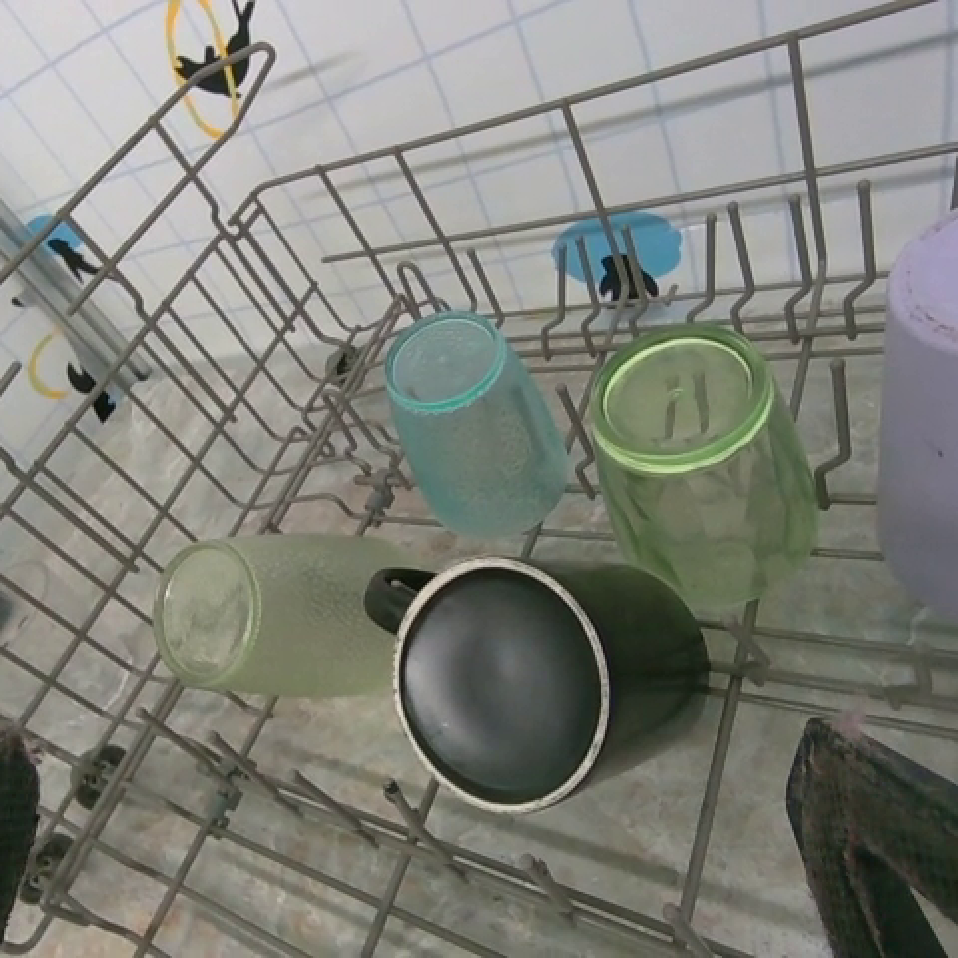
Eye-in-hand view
### Turn the image upside down: which of the black mug or the pale green cup located at x=697, y=454 would now appear lower?
the pale green cup

### Which is nearer the right edge of the frame, the lavender cup located at x=955, y=430 or the pale green cup located at x=697, y=454?
the lavender cup

### If the lavender cup located at x=955, y=430 and the black mug are sorted by x with reverse=False, which ends up last, the black mug or the lavender cup located at x=955, y=430?
the lavender cup

### If the gripper ignored the item closer to the image's bottom edge, which of the lavender cup located at x=955, y=430 or the black mug would it pick?
the lavender cup

### If tape were laid horizontally from the left edge of the picture, which would it reach using less tape, the pale green cup located at x=697, y=454 or the black mug?
the black mug

### Suppose you skip the teal cup located at x=472, y=424 except when it is nearer the camera than the lavender cup located at x=955, y=430. Do you skip the teal cup located at x=472, y=424?
yes

